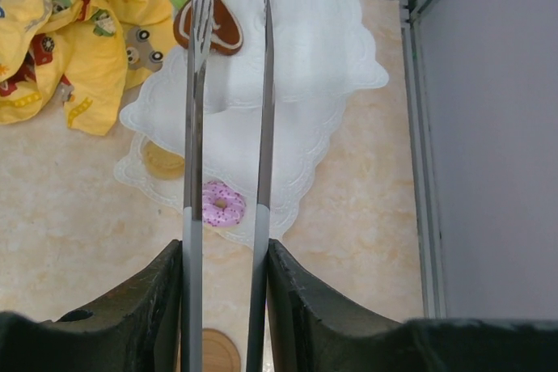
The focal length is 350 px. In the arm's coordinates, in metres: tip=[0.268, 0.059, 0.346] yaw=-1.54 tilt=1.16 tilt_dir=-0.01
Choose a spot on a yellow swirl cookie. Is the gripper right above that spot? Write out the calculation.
Yellow swirl cookie: pixel (163, 162)
Going straight down, the gripper lands at: (205, 282)
Error right in the picture ≈ -0.060 m
Error up in the picture ≈ 0.149 m
Picture right, in the arm's axes = (cos(yaw), sin(yaw)) = (cos(-1.54), sin(-1.54)) = (0.031, -1.000)
Picture up, in the arm's axes = (-sin(yaw), cos(yaw)) = (1.000, 0.031)
Move = error right × picture right + error up × picture up = -0.060 × (0.031, -1.000) + 0.149 × (1.000, 0.031) = (0.147, 0.065) m
New position = tip + move = (0.268, 0.059) + (0.147, 0.065) = (0.415, 0.124) m
Distance to move = √(0.147² + 0.065²) = 0.161 m
Lined up (within 0.02 m)? 0.161 ≥ 0.02, so no
